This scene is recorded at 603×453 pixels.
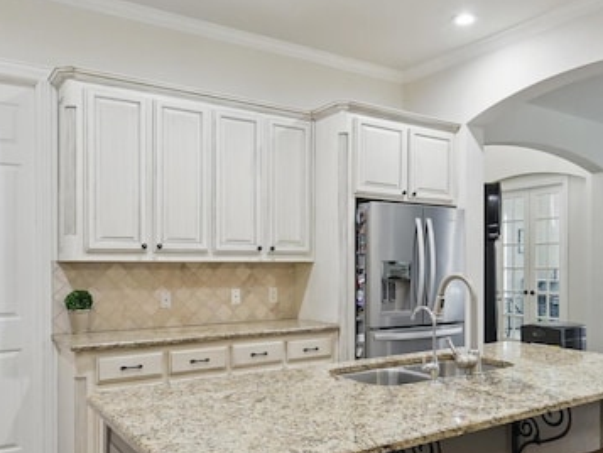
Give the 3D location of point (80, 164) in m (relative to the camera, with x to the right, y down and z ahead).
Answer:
(-1.23, -0.33, 3.53)

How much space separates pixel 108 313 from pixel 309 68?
235cm

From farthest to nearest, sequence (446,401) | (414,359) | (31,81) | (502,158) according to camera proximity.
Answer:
(502,158) > (31,81) > (414,359) > (446,401)

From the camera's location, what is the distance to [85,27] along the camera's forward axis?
3.92m

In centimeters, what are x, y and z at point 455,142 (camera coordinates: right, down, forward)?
(121, -65, 461)

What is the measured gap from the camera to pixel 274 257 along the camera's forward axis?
4169 mm

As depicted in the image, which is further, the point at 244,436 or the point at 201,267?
the point at 201,267

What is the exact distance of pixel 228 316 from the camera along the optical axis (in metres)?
4.27

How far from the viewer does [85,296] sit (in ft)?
11.9

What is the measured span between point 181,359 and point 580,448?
86.4 inches

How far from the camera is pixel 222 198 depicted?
13.0 ft

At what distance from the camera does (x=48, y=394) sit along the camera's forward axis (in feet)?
12.0

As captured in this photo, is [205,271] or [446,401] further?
[205,271]

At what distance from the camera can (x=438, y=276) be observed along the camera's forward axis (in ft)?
13.8

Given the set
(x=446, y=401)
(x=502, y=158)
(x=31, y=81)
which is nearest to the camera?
(x=446, y=401)

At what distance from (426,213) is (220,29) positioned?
1928 mm

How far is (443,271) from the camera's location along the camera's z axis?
13.9 ft

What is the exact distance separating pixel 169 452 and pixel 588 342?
6.22 m

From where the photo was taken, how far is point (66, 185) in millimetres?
3600

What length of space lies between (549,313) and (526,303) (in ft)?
1.15

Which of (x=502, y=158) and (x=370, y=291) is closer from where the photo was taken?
(x=370, y=291)

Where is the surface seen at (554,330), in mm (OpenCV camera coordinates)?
(2551, 1044, 5668)

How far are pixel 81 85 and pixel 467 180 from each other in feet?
9.04
